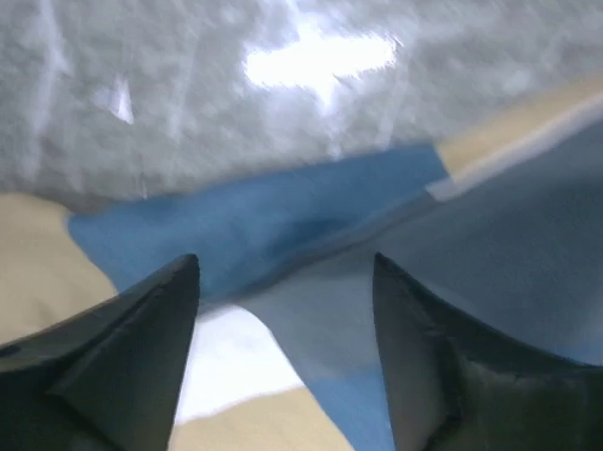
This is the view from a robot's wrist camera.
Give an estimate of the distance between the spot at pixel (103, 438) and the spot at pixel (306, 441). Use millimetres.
144 mm
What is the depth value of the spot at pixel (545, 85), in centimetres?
15.0 cm
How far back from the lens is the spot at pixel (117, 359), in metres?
0.085 m
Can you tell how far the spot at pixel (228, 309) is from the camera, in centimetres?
20.5 cm
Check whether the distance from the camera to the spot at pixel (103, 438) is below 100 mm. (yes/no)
yes
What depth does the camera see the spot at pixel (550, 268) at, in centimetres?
15.4 cm
